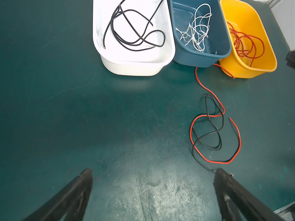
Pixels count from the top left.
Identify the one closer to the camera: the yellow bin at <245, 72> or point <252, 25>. the yellow bin at <245, 72>
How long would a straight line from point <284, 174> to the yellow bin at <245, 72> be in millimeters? about 283 millimetres
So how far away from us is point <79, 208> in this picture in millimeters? about 84 millimetres
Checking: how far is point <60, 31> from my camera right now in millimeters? about 278 millimetres
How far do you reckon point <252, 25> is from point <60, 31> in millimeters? about 581 millimetres
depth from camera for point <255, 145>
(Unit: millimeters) about 332 millimetres
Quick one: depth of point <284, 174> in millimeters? about 330 millimetres
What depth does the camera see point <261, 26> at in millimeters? about 381 millimetres
